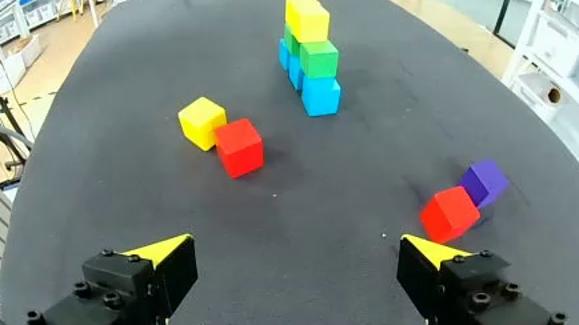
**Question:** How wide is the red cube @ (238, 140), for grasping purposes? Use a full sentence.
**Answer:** To fit around the red cube @ (238, 140), the fingers should spread 1.3 inches.

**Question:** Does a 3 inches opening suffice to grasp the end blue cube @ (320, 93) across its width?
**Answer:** Yes.

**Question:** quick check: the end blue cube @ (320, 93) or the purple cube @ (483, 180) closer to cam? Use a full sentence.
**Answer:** Looking at the end blue cube @ (320, 93) and the purple cube @ (483, 180), what sits nearer the lens is the purple cube.

